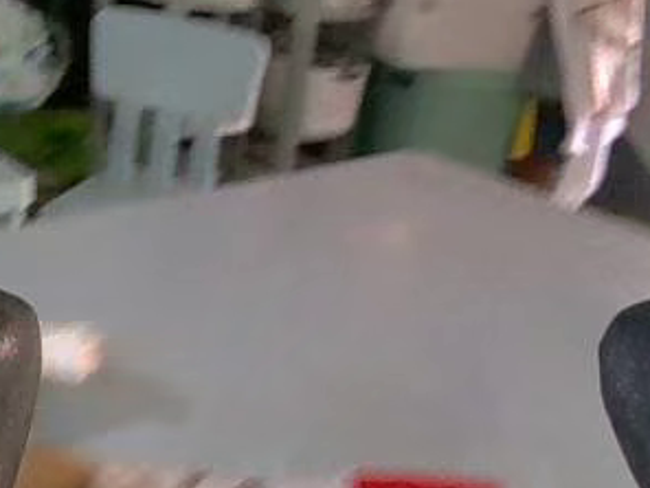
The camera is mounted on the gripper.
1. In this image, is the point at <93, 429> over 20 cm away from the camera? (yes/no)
Yes.
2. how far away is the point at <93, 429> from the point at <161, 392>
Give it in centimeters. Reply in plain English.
Around 4.1 cm.
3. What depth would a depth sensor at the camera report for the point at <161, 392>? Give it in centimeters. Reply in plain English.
About 37.1 cm.
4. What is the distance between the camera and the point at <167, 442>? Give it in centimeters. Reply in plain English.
Maybe 34.0 cm.
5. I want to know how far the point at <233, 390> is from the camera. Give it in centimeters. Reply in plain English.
38.5 cm or so.
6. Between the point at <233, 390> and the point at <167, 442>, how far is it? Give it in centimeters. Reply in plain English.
Straight line: 5.2 cm.
